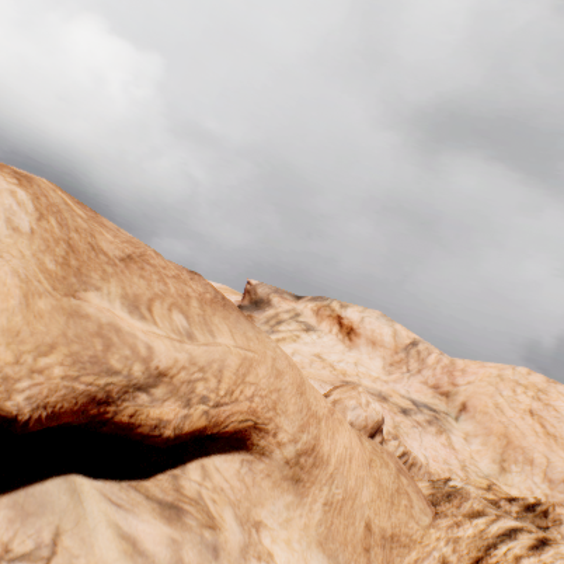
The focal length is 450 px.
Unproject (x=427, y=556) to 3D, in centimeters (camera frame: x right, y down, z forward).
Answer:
(310, 578, 949)

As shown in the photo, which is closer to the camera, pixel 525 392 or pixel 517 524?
pixel 517 524

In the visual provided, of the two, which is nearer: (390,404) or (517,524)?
(517,524)

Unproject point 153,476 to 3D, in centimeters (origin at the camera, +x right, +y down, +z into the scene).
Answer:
(-185, 286, 695)

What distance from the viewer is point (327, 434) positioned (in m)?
9.10

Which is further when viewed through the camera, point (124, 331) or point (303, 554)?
point (303, 554)

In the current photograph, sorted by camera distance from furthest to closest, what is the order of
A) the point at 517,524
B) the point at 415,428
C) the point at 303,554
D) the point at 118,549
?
the point at 415,428 > the point at 517,524 > the point at 303,554 > the point at 118,549

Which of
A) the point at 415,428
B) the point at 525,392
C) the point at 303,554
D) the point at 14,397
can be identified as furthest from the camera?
the point at 525,392

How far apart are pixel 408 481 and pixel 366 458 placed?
1.84 meters

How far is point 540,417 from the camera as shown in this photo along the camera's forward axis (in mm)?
22027

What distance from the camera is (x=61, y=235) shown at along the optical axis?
6.84 metres

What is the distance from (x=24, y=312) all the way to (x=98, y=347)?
0.92 meters

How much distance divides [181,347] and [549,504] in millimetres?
11152

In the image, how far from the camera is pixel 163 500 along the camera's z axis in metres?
6.63

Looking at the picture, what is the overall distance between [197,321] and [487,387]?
2219cm

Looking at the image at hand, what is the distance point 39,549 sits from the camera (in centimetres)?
562

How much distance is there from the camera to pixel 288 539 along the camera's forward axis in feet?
25.6

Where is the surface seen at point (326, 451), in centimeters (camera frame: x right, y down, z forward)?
(91, 330, 888)

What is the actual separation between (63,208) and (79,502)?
4221 mm

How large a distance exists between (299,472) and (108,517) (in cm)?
345

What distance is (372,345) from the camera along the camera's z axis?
3087 centimetres

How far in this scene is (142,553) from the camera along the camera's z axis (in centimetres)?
602

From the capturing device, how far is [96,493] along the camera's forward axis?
650 cm
